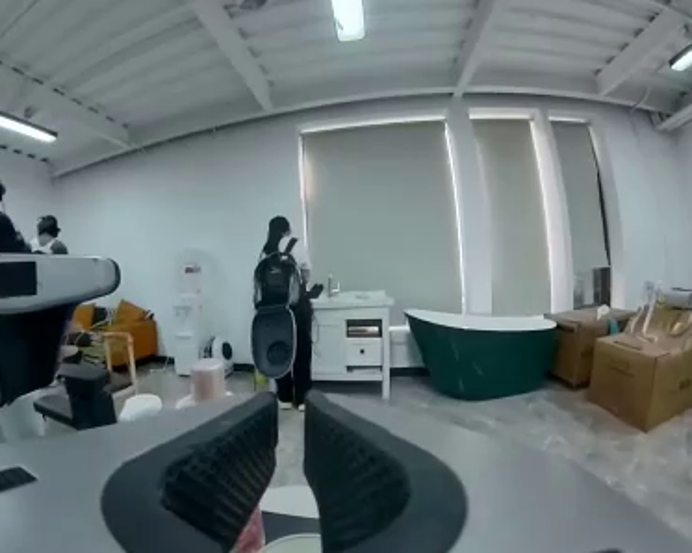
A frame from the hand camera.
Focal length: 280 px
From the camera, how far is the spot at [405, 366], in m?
2.998 meters.

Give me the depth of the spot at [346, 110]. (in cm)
292.0 centimeters.

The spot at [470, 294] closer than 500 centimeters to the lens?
Yes.

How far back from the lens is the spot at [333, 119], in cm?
292.4 centimeters.

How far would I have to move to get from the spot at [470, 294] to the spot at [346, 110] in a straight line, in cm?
244.5 centimeters.

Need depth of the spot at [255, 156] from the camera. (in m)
2.954 meters.

